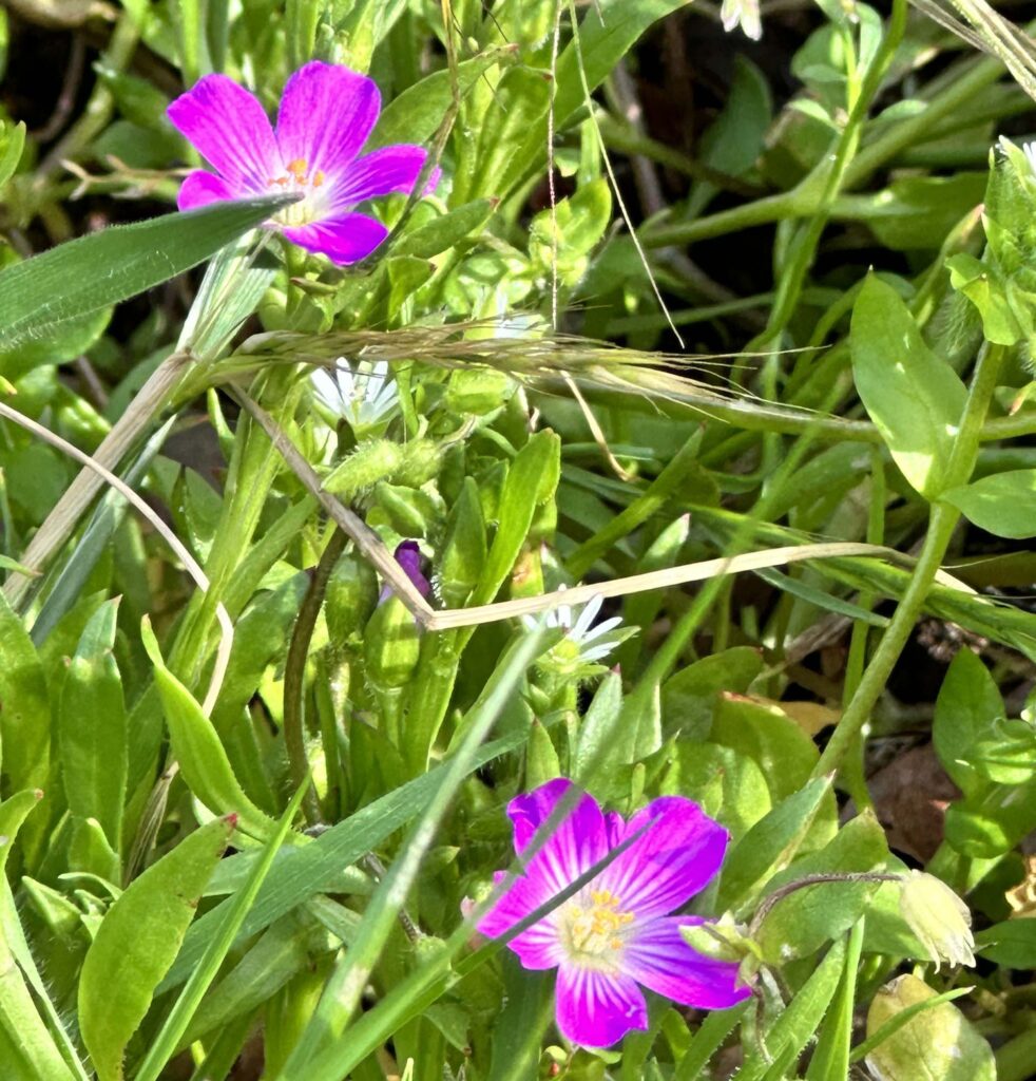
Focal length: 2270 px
As the crow flies, the green stem at pixel (x=924, y=566) to the dry straw stem at pixel (x=547, y=599) is 44 millimetres.
From the pink veined petal at pixel (x=666, y=857) to the magenta flower at pixel (x=615, y=911) it is 8 millimetres.
Judging by eye, the green leaf at pixel (x=330, y=856) is 200 millimetres from the camera.
In camera coordinates, the dry straw stem at pixel (x=547, y=599) has a depth of 212 millimetres.
Looking through the camera, the green stem at pixel (x=924, y=566) is about 233 millimetres away.
Taking depth into account, the green leaf at pixel (x=330, y=856) and pixel (x=1000, y=294) are 84 millimetres apart.
